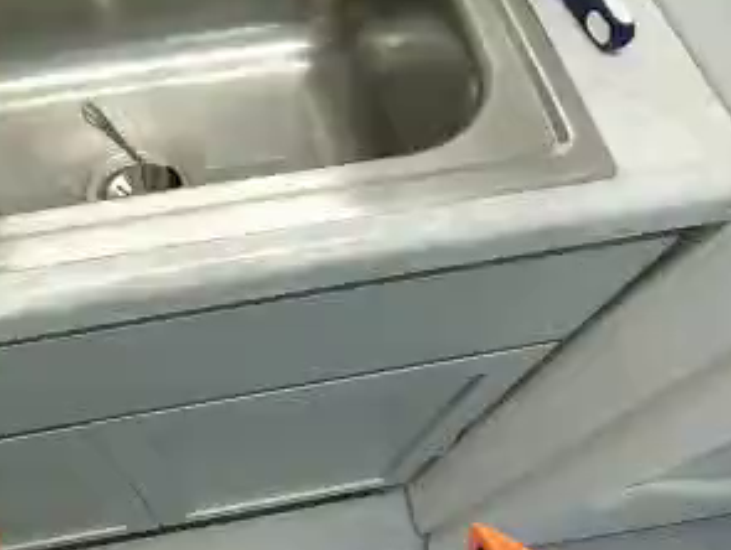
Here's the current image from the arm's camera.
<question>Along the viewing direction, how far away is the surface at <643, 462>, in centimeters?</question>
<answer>57.6 centimeters</answer>
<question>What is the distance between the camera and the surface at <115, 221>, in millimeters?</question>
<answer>358 millimeters</answer>
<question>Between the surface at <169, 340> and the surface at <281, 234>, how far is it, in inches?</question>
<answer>4.3 inches</answer>
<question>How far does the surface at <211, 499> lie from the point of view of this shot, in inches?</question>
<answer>33.7 inches</answer>
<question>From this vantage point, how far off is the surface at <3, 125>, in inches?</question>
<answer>25.1 inches</answer>
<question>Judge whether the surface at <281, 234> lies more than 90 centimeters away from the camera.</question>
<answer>No</answer>
